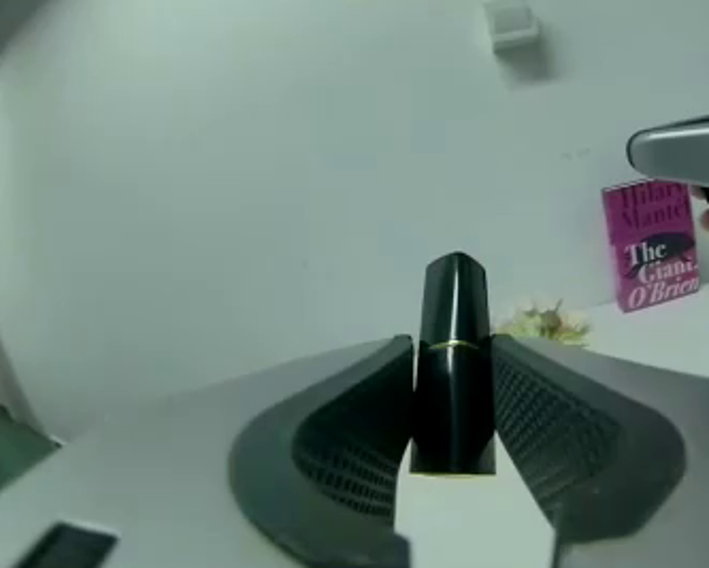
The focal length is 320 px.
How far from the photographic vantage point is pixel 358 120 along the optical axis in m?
0.547

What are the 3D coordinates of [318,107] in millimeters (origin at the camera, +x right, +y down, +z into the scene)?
(-84, -330, 563)

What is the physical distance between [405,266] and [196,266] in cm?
51.7

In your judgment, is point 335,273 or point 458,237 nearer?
point 458,237

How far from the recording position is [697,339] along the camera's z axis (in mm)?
323

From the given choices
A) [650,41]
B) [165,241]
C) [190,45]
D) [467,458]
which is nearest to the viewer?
[467,458]

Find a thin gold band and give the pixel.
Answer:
(452, 343)

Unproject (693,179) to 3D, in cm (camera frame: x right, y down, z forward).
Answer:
(16.3, -4.0, 9.5)

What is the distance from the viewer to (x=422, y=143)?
20.65 inches

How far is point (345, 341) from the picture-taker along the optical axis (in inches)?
28.71

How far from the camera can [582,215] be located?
1.564 feet

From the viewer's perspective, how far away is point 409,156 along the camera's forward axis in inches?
21.30

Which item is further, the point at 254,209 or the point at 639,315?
the point at 254,209

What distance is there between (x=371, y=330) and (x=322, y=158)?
36.5 cm

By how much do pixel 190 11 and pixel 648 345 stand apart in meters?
1.154

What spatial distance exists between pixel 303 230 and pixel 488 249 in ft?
1.213

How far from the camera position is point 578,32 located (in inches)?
13.83

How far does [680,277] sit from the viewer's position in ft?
1.300
